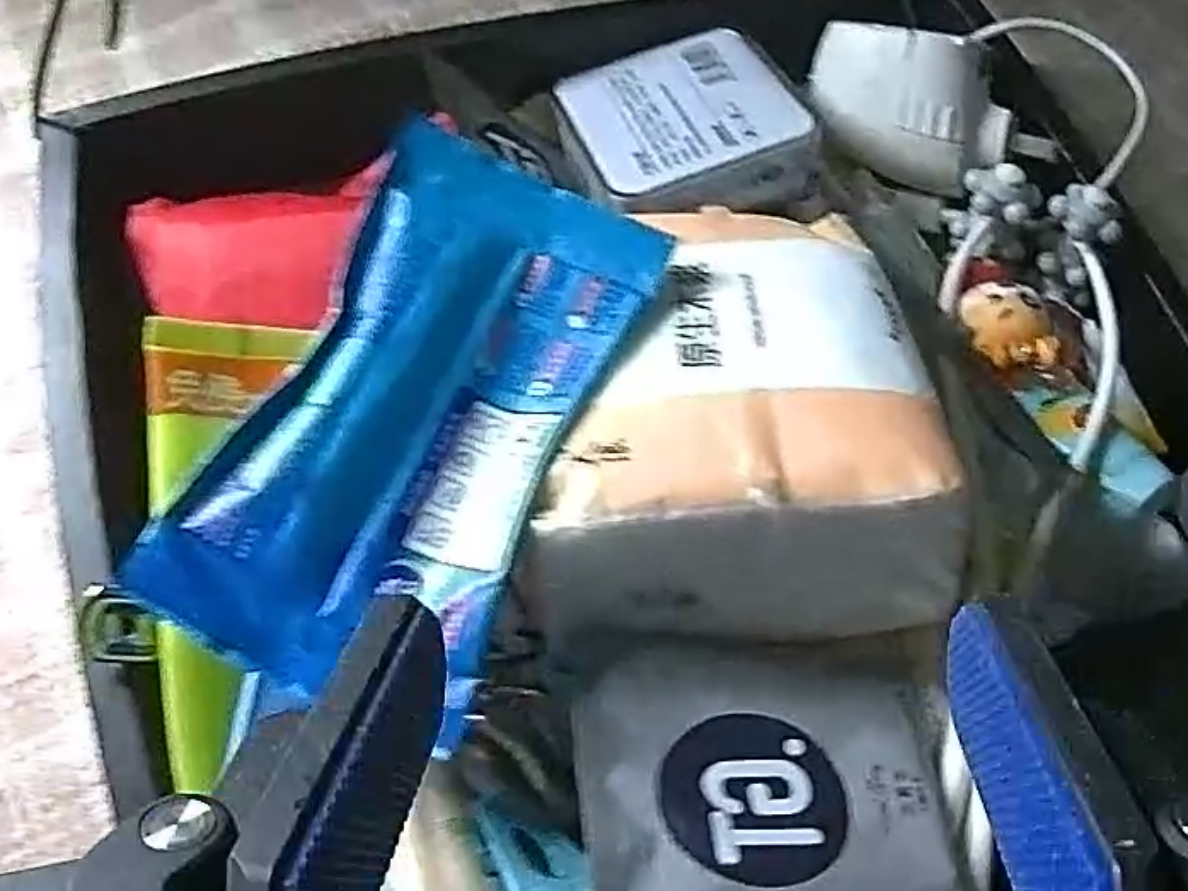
On a centred gripper, which side is a bumper pad against the cartoon-topped tube least needed, left or right?
left

If the camera's view of one object were obstructed by the other after lining them up, which would be doing the obstructing, the cartoon-topped tube or the grey logo pouch?
the grey logo pouch

In a left-to-right mirrored copy of this picture, which half holds the white charger: left or right?
left

Sweeping your gaze up the frame from its lower edge, which would you notice first, the blue packet located at 396,394 or the white charger?
the blue packet

When painting this scene from back to front, would the blue packet located at 396,394 be painted before the white charger?
no

Towing the white charger and the orange-and-white tissue pack away from the lens together, is the white charger the trailing one?
no

